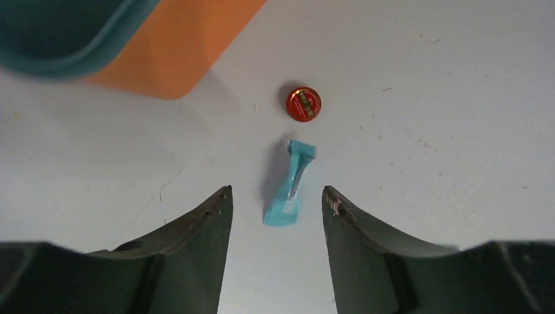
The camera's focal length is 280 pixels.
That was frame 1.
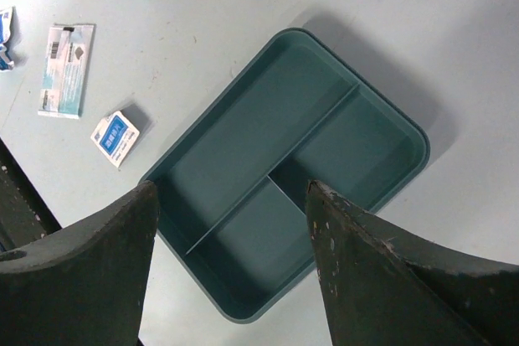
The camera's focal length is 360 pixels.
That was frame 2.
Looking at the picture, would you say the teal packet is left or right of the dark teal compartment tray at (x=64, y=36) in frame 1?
Right.
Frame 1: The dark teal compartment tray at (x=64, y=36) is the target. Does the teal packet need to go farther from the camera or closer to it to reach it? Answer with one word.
Closer.
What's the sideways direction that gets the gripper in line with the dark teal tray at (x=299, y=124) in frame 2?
Right.
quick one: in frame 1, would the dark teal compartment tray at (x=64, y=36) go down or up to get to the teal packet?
Down.
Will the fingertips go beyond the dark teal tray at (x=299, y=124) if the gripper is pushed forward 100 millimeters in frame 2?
No.
